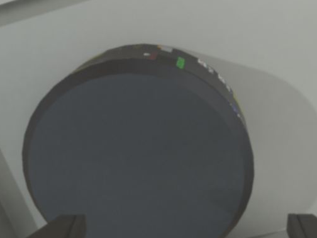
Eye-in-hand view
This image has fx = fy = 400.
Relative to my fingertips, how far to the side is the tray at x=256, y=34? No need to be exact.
Looks like 1 inch to the right.
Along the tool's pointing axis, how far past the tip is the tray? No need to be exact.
About 3 inches, forward only.
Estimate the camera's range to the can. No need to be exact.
The camera is 5 inches from the can.
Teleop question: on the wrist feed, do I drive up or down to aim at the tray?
It has to go up to point at the tray.
